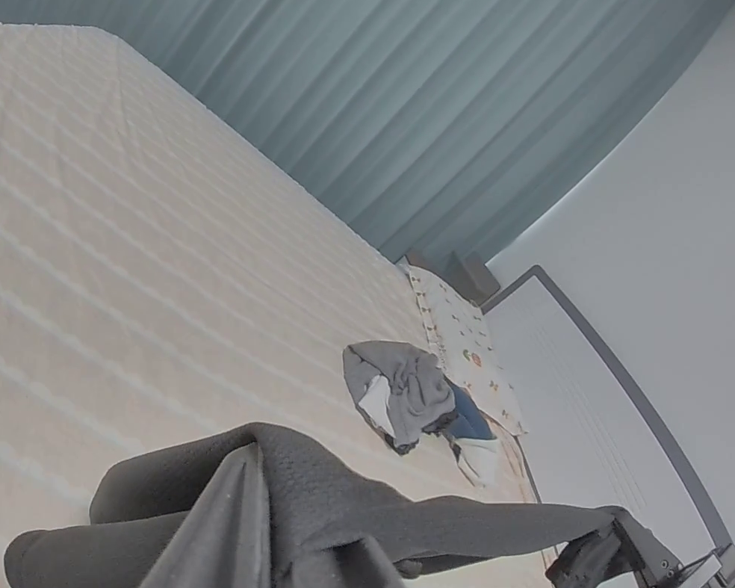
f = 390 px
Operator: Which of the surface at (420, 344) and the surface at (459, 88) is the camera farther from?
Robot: surface at (459, 88)
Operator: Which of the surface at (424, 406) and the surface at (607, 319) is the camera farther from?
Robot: surface at (607, 319)
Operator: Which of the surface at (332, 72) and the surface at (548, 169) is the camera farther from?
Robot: surface at (548, 169)
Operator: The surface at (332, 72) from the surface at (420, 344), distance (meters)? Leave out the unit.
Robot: 1.16
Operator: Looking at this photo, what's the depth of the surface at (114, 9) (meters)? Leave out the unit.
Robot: 1.19
